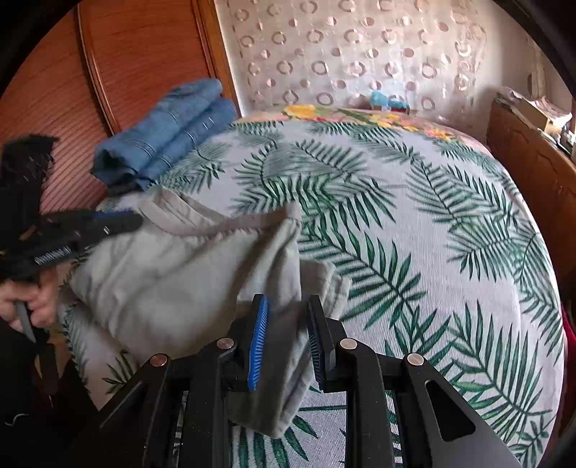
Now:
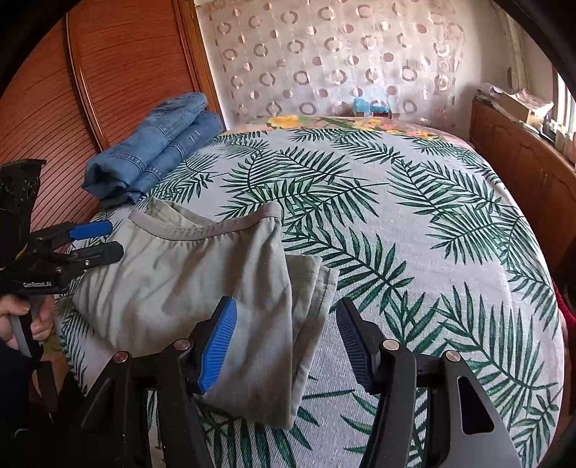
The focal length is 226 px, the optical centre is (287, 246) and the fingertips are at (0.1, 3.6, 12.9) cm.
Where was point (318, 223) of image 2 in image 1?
[332, 225]
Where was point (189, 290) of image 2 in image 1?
[196, 288]
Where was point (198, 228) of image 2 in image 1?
[209, 222]
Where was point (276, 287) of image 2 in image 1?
[286, 294]
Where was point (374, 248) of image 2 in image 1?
[389, 257]
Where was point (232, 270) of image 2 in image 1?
[242, 272]
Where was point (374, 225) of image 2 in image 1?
[391, 232]
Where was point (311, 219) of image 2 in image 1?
[326, 220]
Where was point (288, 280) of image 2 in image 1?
[299, 288]
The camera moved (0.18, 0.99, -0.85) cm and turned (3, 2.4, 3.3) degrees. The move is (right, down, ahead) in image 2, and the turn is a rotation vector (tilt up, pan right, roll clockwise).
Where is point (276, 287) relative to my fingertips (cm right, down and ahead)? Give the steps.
Same point in image 1: (286, 294)
Lens distortion: small
Corrected for the turn = (286, 294) rotated by (-3, -2.4, -3.3) degrees = (280, 307)
Parallax in y = 307 - 287 = 20 px
Pixels from centre = 307 - 246 = 61 px
Depth = (focal length * move down - pixels from centre * move ahead) / parallax = (226 * 0.99 - 61 * (-0.85)) / 20 = (223.74 - (-51.85)) / 20 = 275.59 / 20 = 13.8 cm
Right of the camera = (x - centre x) * depth / focal length = (276 - 287) * 13.8 / 226 = -0.7 cm
Down from the camera = (y - centre y) * depth / focal length = (287 - 246) * 13.8 / 226 = 2.5 cm
Offset = (right, down, depth) - fingertips = (-0.7, 2.5, 13.8) - (0.1, 3.6, 12.9) = (-0.8, -1.1, 0.9) cm
Is that point where the fingertips would close? maybe
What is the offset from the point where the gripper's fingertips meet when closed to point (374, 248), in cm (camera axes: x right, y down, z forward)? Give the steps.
Same point in image 1: (389, 257)
Lens distortion: small
Corrected for the turn = (389, 257) rotated by (-3, -2.4, -3.3) degrees = (379, 263)
Parallax in y = 263 - 248 = 15 px
Pixels from centre = 263 - 246 = 17 px
Depth = (focal length * move down - pixels from centre * move ahead) / parallax = (226 * 0.99 - 17 * (-0.85)) / 15 = (223.74 - (-14.45)) / 15 = 238.19 / 15 = 15.9 cm
Right of the camera ≈ 6.5 cm
Down from the camera ≈ 0.1 cm
Offset = (right, down, depth) - fingertips = (6.5, 0.1, 15.9) - (0.1, 3.6, 12.9) = (6.4, -3.5, 3.0) cm
Is that point where the fingertips would close? no
